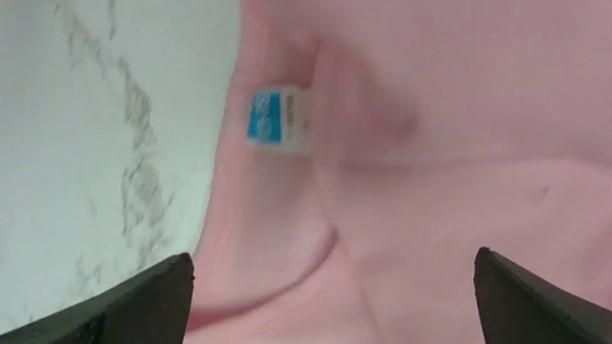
| measured fingertip distance to the cloth at pixel 515,64 | 4.5 inches |
